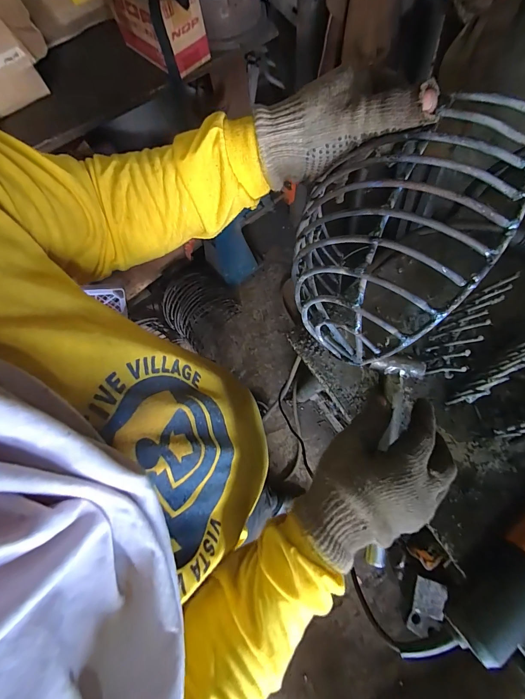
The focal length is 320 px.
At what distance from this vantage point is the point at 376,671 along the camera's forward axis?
1.08 meters

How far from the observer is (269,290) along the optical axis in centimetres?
141.7

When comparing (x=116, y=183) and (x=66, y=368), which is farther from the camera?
(x=116, y=183)

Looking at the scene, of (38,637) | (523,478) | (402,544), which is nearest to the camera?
(38,637)

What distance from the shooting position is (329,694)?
107.6cm

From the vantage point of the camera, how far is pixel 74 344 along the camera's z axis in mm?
194

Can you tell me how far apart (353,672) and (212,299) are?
1.33 meters

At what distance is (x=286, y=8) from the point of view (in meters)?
0.72

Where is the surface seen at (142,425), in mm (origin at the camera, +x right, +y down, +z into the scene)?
(-82, 51, 232)

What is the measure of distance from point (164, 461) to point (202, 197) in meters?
0.22

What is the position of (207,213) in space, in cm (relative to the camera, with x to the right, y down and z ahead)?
(-5.2, -13.2, 30.0)

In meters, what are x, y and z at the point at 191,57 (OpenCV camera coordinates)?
(-0.160, -0.670, 0.695)

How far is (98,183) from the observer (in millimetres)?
281

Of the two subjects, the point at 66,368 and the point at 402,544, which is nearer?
the point at 66,368

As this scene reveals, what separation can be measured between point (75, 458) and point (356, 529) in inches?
8.96

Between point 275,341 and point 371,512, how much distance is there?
1.11m

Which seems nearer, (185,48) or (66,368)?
(66,368)

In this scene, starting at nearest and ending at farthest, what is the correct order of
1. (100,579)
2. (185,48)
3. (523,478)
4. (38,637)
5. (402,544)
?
(38,637)
(100,579)
(523,478)
(185,48)
(402,544)

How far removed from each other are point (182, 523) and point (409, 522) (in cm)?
18.9

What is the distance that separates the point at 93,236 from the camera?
0.29m

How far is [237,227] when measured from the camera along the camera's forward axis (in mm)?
1136

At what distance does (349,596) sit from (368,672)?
19.5cm

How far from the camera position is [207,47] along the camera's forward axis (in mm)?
708
